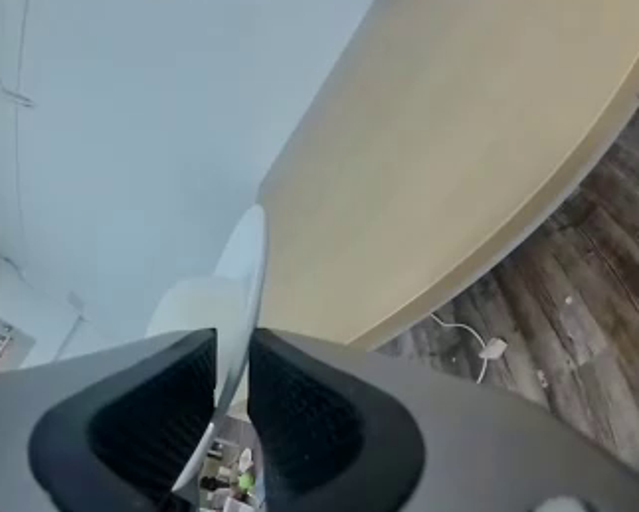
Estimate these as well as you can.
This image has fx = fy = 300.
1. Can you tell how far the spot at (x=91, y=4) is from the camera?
27.0 in.
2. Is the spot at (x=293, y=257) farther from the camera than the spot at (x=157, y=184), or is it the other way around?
The spot at (x=157, y=184).
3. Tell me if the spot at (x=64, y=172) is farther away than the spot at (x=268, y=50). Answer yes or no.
Yes.
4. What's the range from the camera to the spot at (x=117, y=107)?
40.1 in.
